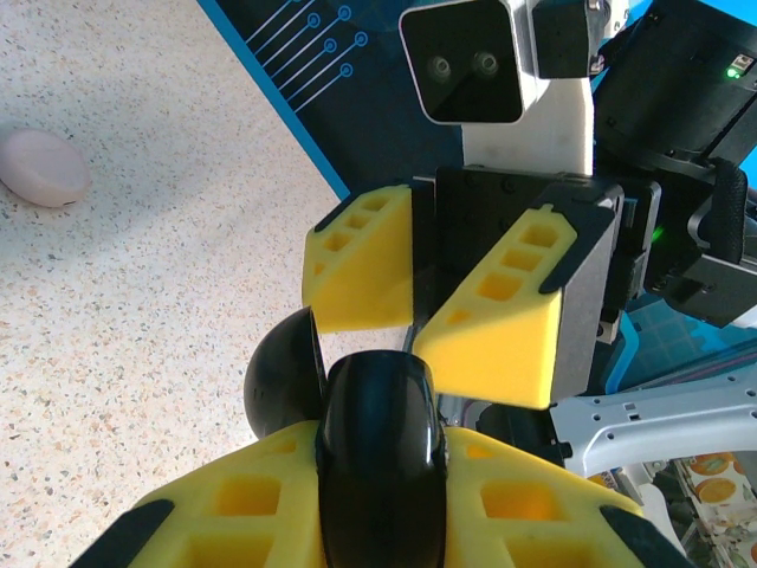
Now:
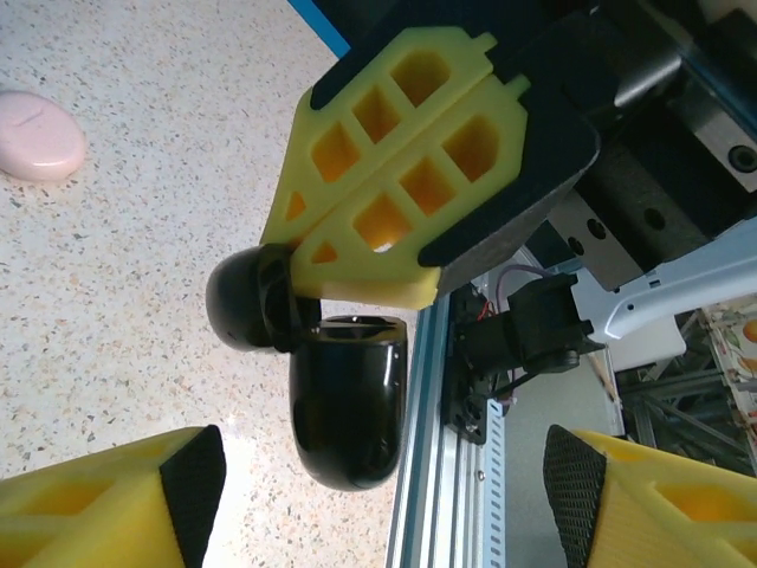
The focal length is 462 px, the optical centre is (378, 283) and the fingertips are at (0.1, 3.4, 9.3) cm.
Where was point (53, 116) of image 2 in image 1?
[69, 156]
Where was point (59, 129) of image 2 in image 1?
[72, 168]
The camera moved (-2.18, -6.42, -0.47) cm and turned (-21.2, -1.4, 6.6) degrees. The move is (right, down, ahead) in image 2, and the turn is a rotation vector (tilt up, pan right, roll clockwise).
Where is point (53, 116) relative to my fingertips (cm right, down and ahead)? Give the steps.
In image 1: (69, 156)
Lens distortion: small
Without the rotation = (69, 156) rotated by (21.2, 1.4, -6.6) degrees = (7, -8)
Disparity in y = -8 - 116 = -124 px
Pixels from centre = -8 - 283 = -291 px
Depth = (focal length × move down - pixels from centre × move ahead) / disparity = (462 × (-6.42) - (-291) × (-0.47)) / (-124) = (-2966.04 - 136.77) / (-124) = -3102.81 / (-124) = 25.0 cm
Right of the camera ≈ -17.8 cm
Down from the camera ≈ -9.2 cm
Offset = (right, down, depth) - fingertips = (-17.8, -9.2, 25.0) - (0.1, 3.4, 9.3) = (-17.9, -12.6, 15.7) cm
Between the fingers? no
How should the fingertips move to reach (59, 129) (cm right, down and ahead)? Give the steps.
In image 1: (72, 168)
Lens distortion: small
Without the rotation = (72, 168) rotated by (21.2, 1.4, -6.6) degrees = (16, 7)
Disparity in y = 7 - 129 = -122 px
Pixels from centre = 7 - 283 = -276 px
Depth = (focal length × move down - pixels from centre × move ahead) / disparity = (462 × (-6.42) - (-276) × (-0.47)) / (-122) = (-2966.04 - 129.72) / (-122) = -3095.76 / (-122) = 25.4 cm
Right of the camera ≈ -17.8 cm
Down from the camera ≈ -8.6 cm
Offset = (right, down, depth) - fingertips = (-17.8, -8.6, 25.4) - (0.1, 3.4, 9.3) = (-17.9, -12.0, 16.1) cm
Between the fingers? no
